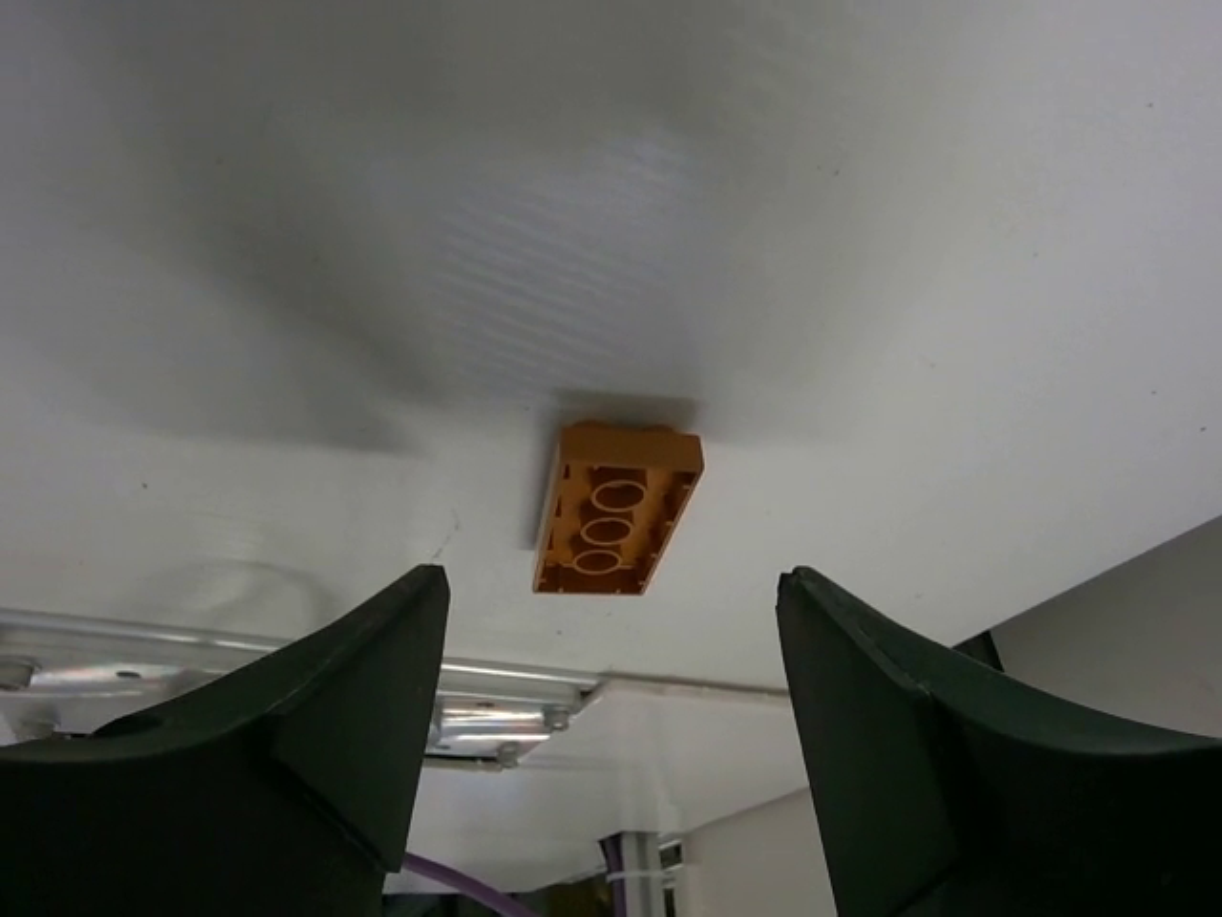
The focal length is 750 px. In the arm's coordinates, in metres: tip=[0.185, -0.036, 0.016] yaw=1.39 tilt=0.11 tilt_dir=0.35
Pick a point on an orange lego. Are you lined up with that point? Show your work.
Orange lego: pixel (621, 482)
Going straight down, the gripper lands at: (604, 467)
Error right in the picture ≈ 0.003 m
Error up in the picture ≈ -0.006 m
Picture right, in the arm's axes = (cos(yaw), sin(yaw)) = (cos(1.39), sin(1.39)) = (0.180, 0.984)
Picture up, in the arm's axes = (-sin(yaw), cos(yaw)) = (-0.984, 0.180)
Move = error right · picture right + error up · picture up = 0.003 · (0.180, 0.984) + (-0.006) · (-0.984, 0.180) = (0.006, 0.002) m
Target = tip + move = (0.185, -0.036) + (0.006, 0.002) = (0.191, -0.034) m
Length of the move = √(0.006² + 0.002²) = 0.006 m
Lined up (within 0.02 m)? 0.006 < 0.02, so yes
